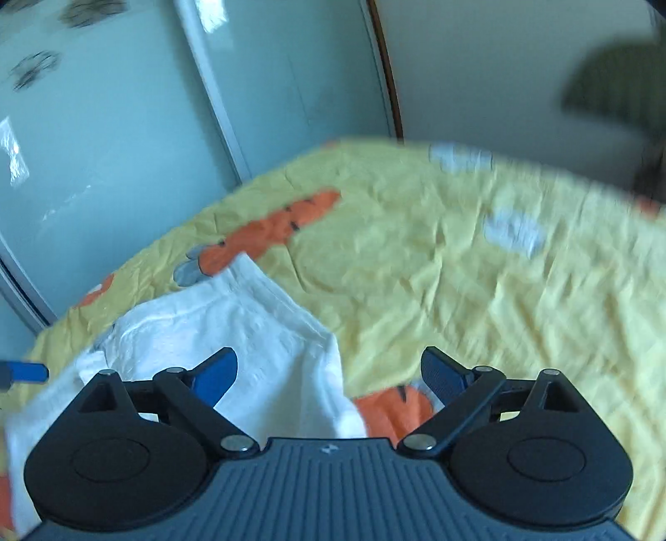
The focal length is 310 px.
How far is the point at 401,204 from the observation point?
35.4 centimetres

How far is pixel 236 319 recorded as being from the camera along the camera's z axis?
0.275m

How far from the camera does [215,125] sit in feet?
2.607

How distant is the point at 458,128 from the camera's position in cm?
110.8

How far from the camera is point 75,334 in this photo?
1.031 feet

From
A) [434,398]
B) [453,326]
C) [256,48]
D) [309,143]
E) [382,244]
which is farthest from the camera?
[309,143]

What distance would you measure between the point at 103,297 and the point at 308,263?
11.85 inches

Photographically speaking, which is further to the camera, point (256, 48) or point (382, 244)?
point (256, 48)

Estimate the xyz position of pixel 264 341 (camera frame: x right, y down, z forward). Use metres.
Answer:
(-0.053, 0.051, 0.250)

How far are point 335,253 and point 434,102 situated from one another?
115.4cm

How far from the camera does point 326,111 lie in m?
1.013

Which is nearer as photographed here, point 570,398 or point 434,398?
point 570,398

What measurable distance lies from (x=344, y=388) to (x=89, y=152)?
82.8cm

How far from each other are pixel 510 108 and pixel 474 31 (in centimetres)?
32.6

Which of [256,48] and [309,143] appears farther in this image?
[309,143]

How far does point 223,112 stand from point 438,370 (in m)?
0.880

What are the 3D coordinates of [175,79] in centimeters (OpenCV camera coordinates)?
(-42.2, -55.0, 65.1)

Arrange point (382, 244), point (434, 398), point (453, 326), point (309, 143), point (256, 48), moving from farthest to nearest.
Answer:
point (309, 143), point (256, 48), point (382, 244), point (453, 326), point (434, 398)

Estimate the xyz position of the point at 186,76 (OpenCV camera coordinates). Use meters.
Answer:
(-0.398, -0.567, 0.668)

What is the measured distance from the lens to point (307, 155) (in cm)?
54.9

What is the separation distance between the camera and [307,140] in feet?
3.311

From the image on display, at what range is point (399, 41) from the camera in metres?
1.001

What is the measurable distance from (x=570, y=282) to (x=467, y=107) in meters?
1.108
